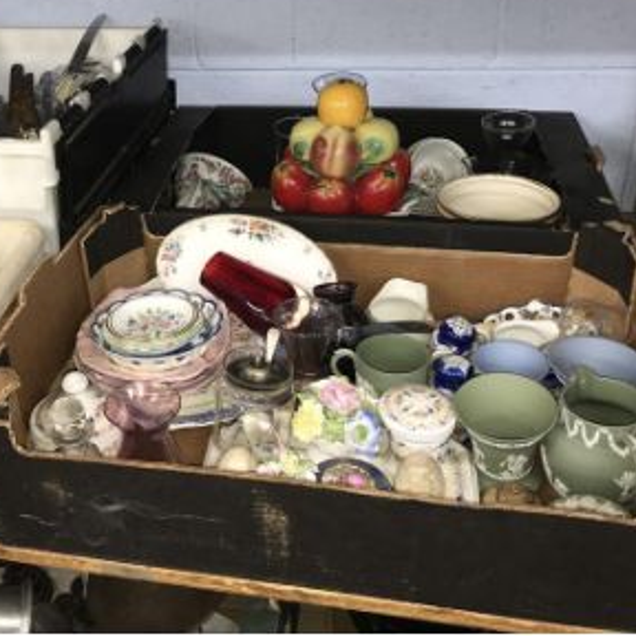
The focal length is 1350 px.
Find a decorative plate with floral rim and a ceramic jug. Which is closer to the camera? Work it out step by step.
Decorative plate with floral rim: at (241, 246), depth ≈ 177.8 cm
Ceramic jug: at (601, 442), depth ≈ 144.1 cm
Comparison: 144.1 < 177.8
Closer: ceramic jug
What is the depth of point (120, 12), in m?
2.18
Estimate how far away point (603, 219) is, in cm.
169.2
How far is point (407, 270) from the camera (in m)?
1.76
